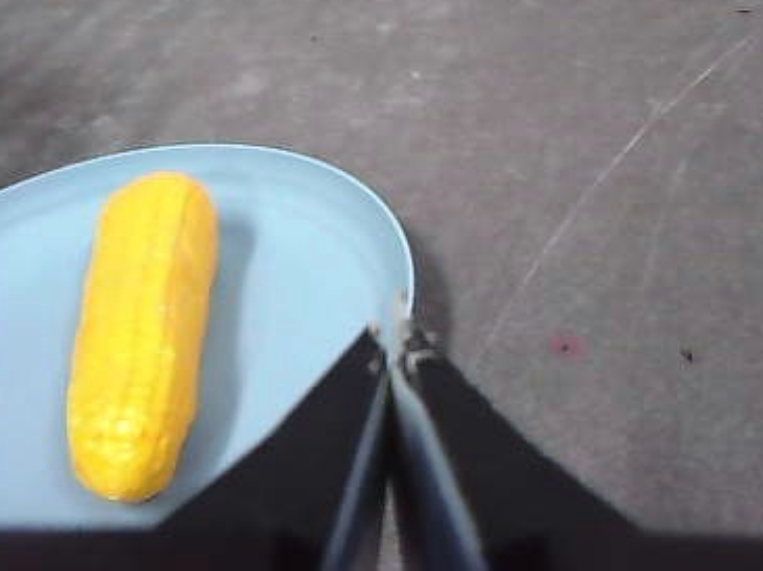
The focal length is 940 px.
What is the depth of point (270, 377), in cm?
29.4
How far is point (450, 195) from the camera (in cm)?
37.5
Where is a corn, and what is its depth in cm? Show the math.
Pixel: (155, 243)
Edges: (78, 327), (200, 344)
Size in pixels = sqrt((200 - 78)^2 + (344 - 327)^2) = 123 px
Actual size: about 3.6 cm
Depth = focal length * actual size / size in pixels = 940 * 3.6 / 123 = 27.5 cm
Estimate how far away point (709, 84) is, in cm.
42.3
